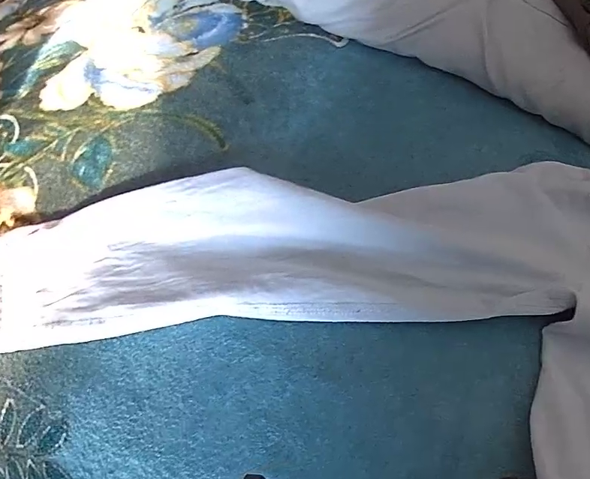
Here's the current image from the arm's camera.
How far into the scene is the teal floral bedspread at (294, 435), counting from the camera, in meters?
roughly 0.22 m
Check which of the spot at (448, 115) and the spot at (534, 208) is farther from the camera.
the spot at (448, 115)
Estimate how far from the lens the spot at (381, 408) is. Give it in meters.
roughly 0.23 m
What's the distance to the spot at (392, 464) from the camera position, in meters?
roughly 0.21 m
How far off is the spot at (576, 28) from whoever took this picture, in meters?
roughly 0.37 m
What's the distance to the spot at (369, 34) from the camera position, in meters?
roughly 0.38 m
For the log: distance between the spot at (534, 208) and the teal floral bedspread at (294, 435), in meters?
roughly 0.22 m
